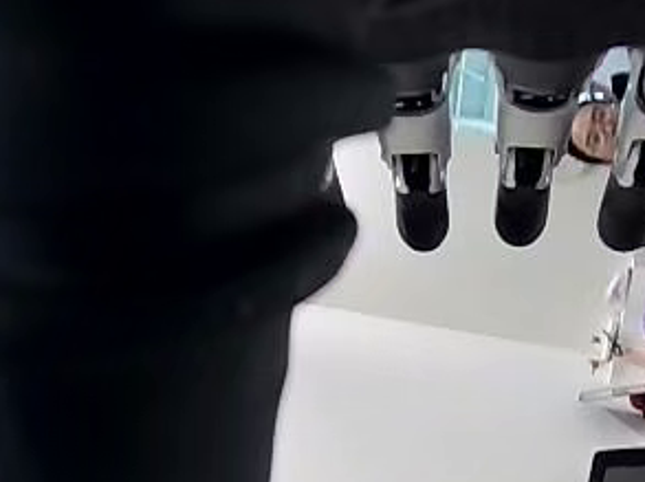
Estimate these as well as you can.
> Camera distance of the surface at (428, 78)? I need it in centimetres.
14.7
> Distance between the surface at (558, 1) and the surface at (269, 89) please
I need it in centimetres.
4.4
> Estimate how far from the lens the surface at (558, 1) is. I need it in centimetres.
8.1
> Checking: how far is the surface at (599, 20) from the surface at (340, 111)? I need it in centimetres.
4.3
